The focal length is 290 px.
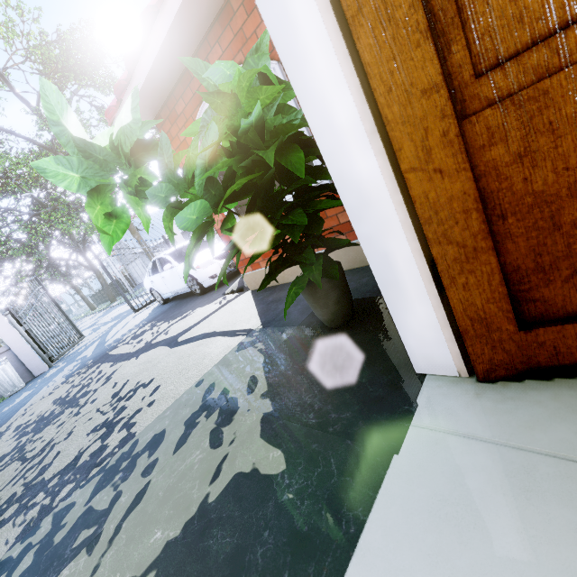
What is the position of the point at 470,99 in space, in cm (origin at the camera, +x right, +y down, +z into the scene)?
(41, -43, 65)

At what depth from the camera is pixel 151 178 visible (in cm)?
200

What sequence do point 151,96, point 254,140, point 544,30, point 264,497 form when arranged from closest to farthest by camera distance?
point 544,30, point 264,497, point 254,140, point 151,96

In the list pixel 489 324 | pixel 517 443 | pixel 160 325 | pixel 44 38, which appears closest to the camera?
pixel 517 443

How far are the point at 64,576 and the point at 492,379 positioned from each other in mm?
1635

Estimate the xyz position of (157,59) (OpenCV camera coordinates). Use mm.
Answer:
(-1472, -2565, 3238)

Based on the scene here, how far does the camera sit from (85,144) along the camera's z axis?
1.51 metres

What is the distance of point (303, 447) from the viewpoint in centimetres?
104

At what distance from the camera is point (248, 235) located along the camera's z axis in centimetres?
143

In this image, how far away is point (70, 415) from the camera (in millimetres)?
3824

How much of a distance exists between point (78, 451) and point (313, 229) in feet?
10.2

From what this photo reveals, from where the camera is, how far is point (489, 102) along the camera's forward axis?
64 centimetres

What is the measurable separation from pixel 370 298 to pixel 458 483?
122cm

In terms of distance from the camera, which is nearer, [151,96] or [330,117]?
[330,117]

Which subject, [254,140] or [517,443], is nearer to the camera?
[517,443]

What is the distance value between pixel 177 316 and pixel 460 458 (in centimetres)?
646

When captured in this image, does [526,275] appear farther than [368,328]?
No

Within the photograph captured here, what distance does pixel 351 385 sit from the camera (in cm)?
122

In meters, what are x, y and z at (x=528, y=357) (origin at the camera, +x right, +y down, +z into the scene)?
(0.70, 0.20, 0.84)

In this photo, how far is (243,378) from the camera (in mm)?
2150

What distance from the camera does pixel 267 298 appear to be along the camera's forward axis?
4328 mm

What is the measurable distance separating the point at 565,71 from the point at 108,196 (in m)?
1.90

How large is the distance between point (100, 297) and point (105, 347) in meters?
48.0
